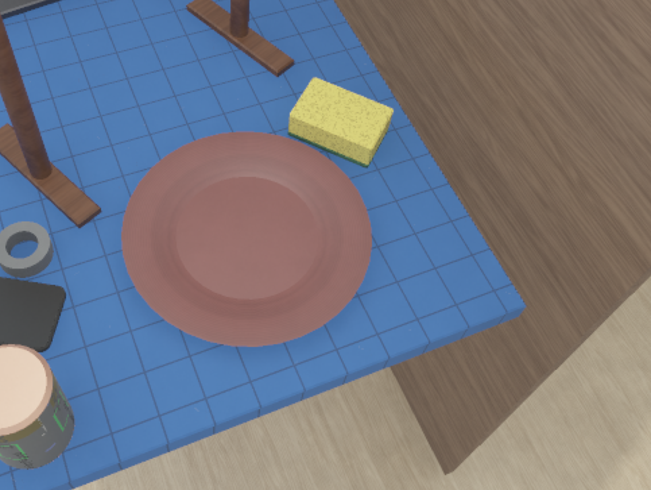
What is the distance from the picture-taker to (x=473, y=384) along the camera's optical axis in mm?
1335

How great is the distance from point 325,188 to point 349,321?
15.5 cm

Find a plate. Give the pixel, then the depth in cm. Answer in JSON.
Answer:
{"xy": [247, 239], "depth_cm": 79.5}

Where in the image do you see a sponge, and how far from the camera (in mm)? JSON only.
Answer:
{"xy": [340, 122], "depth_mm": 844}

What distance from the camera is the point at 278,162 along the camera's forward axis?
2.760 feet

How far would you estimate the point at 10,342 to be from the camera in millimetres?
705

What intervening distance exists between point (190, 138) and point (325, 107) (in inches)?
6.19

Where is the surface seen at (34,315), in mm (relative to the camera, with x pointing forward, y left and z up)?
(721, 281, -68)

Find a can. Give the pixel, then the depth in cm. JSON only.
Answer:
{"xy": [15, 406], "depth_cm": 57.5}

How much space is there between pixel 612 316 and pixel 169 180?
134.8 centimetres

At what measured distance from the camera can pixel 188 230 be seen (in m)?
0.792

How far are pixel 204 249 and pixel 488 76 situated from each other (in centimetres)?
45.5

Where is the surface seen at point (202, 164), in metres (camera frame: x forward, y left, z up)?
(0.829, 0.135, 0.089)

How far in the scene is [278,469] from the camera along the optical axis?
5.155 ft

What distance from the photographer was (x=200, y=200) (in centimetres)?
81.3

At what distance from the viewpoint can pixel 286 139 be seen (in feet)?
2.800

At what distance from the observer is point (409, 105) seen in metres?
1.226
